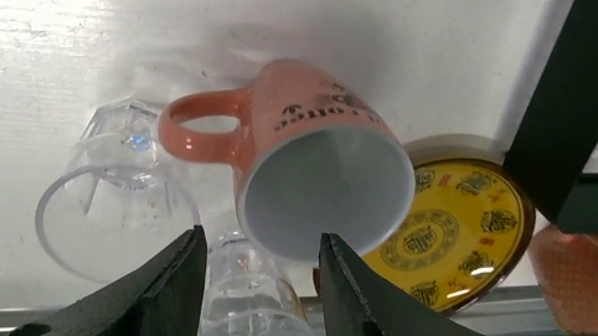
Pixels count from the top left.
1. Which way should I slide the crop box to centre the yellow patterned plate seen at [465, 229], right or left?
right
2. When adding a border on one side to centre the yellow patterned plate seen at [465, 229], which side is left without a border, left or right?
left
